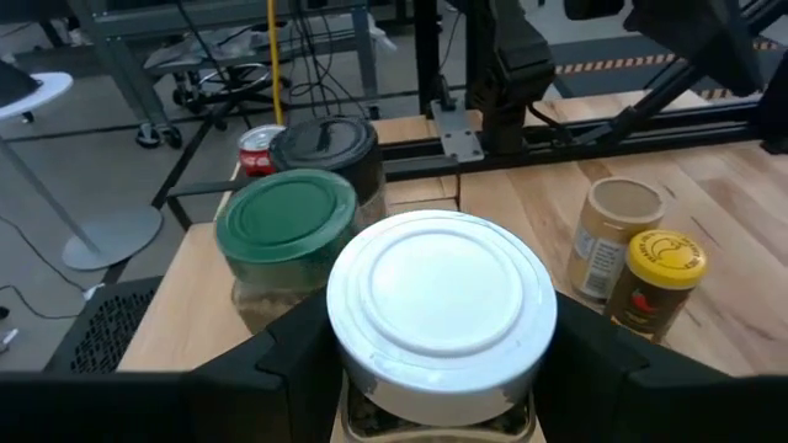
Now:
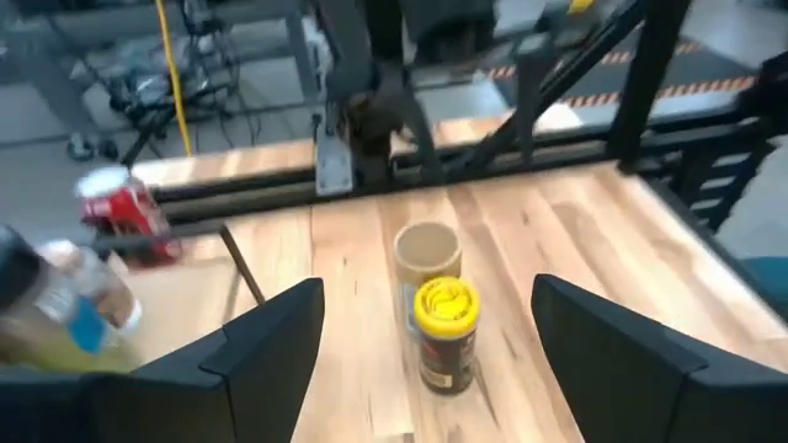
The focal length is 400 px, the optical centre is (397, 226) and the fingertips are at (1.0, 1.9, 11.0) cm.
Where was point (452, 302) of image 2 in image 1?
[677, 251]
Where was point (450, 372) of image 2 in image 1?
[652, 330]
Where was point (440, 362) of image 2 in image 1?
[646, 318]
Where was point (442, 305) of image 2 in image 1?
[667, 254]
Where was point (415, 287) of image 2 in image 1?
[611, 240]
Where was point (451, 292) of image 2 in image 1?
[672, 242]
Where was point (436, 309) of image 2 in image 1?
[661, 258]
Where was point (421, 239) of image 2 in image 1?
[619, 192]
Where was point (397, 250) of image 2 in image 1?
[594, 202]
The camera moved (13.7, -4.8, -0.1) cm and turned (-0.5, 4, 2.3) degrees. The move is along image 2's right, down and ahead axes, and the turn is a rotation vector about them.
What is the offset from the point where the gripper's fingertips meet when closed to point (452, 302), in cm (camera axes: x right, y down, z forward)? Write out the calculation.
Same point in image 1: (677, 251)
Lens distortion: small
Without the rotation = (677, 251) rotated by (0.5, -4, -2.3) degrees = (638, 236)
Disparity in x = 638 - 452 = 186 px
Pixels from centre = 638 - 397 = 241 px
Depth = (focal length * move right - pixels from centre * move ahead) / disparity = (400 * 13.7 - 241 * (-0.1)) / 186 = (5480 - (-24.1)) / 186 = 5504.1 / 186 = 29.6 cm
Right of the camera = (x - centre x) * depth / focal length = (452 - 397) * 29.6 / 400 = 4.1 cm
Down from the camera = (y - centre y) * depth / focal length = (302 - 226) * 29.6 / 400 = 5.6 cm
From the fingertips = (right, down, depth) - fingertips = (4.1, 5.6, 29.6) - (1.0, 1.9, 11.0) = (3.1, 3.7, 18.6) cm
Would closing now pinch that exact spot? no
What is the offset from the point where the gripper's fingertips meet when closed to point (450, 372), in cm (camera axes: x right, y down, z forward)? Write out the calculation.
Same point in image 1: (652, 330)
Lens distortion: small
Without the rotation = (652, 330) rotated by (0.5, -4, -2.3) degrees = (618, 313)
Disparity in x = 618 - 450 = 168 px
Pixels from centre = 618 - 397 = 221 px
Depth = (focal length * move right - pixels from centre * move ahead) / disparity = (400 * 13.7 - 221 * (-0.1)) / 168 = (5480 - (-22.1)) / 168 = 5502.1 / 168 = 32.8 cm
Right of the camera = (x - centre x) * depth / focal length = (450 - 397) * 32.8 / 400 = 4.3 cm
Down from the camera = (y - centre y) * depth / focal length = (372 - 226) * 32.8 / 400 = 12.0 cm
From the fingertips = (right, down, depth) - fingertips = (4.3, 12.0, 32.8) - (1.0, 1.9, 11.0) = (3.3, 10.1, 21.8) cm
Would closing now pinch that exact spot? no
